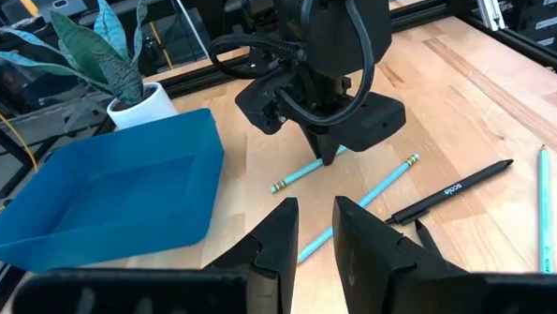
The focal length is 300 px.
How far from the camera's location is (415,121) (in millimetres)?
385

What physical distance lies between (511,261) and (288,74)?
24.9 cm

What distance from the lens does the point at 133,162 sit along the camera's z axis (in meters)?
0.485

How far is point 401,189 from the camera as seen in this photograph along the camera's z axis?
1.029 ft

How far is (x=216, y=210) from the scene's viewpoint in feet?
1.215

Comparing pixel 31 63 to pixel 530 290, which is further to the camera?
pixel 31 63

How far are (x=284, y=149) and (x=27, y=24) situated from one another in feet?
6.332

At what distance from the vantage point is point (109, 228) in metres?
0.314

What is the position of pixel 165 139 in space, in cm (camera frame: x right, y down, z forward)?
(-17.1, -2.7, 46.4)

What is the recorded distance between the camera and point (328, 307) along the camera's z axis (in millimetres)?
248

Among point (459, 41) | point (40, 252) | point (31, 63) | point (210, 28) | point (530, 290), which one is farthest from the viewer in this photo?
point (210, 28)

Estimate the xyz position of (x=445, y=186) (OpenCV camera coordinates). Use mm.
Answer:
(169, 30, 300)

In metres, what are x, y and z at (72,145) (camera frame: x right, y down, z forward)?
(-0.311, -0.017, 0.466)

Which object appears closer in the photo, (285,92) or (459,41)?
(285,92)

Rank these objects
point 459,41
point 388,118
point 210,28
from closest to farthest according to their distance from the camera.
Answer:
point 388,118
point 459,41
point 210,28

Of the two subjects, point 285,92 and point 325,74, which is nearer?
point 325,74

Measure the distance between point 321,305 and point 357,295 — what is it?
19.5 centimetres

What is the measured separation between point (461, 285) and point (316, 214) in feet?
0.946

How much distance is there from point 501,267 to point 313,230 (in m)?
0.161

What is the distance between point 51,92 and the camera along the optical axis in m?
2.725

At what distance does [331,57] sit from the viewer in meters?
0.214

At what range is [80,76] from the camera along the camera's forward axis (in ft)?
1.461

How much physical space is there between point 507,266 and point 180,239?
30.7cm
